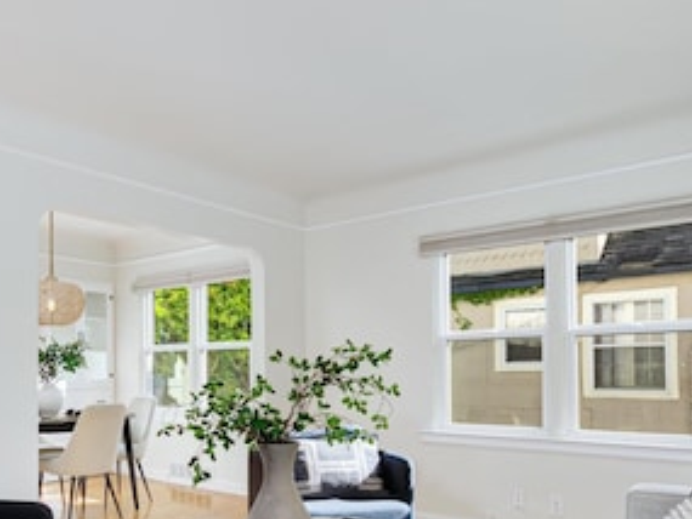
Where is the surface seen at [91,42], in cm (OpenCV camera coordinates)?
(-105, -86, 277)

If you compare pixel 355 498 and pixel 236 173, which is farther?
pixel 236 173

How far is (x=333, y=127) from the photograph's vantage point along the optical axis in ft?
12.6

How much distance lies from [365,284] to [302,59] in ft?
7.24

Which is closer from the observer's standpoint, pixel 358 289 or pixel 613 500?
pixel 613 500

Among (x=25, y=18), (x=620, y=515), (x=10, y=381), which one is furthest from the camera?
(x=620, y=515)

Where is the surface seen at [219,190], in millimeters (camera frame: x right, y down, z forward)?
(-871, -444, 4560)

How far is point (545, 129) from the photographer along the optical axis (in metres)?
4.04

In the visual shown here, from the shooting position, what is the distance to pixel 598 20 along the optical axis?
2.88m

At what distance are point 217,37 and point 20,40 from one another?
79cm

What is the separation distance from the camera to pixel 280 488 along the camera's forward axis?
1.97m

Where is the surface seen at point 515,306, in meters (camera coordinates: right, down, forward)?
(1.05, 0.33, 4.39)

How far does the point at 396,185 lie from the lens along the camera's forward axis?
4.91m

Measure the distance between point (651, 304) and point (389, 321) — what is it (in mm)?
1629

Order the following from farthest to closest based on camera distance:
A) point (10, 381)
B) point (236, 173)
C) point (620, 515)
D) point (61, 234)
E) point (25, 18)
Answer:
point (61, 234) → point (236, 173) → point (620, 515) → point (10, 381) → point (25, 18)

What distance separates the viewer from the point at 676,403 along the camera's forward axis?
3.82m

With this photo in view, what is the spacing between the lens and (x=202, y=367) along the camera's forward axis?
6.22 m

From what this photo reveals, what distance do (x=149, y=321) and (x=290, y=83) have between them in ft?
13.4

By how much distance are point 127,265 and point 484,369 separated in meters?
4.01

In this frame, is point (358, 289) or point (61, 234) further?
point (61, 234)

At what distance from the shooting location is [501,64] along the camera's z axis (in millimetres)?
3205

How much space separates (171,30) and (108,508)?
3645mm

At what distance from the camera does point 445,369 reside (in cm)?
458
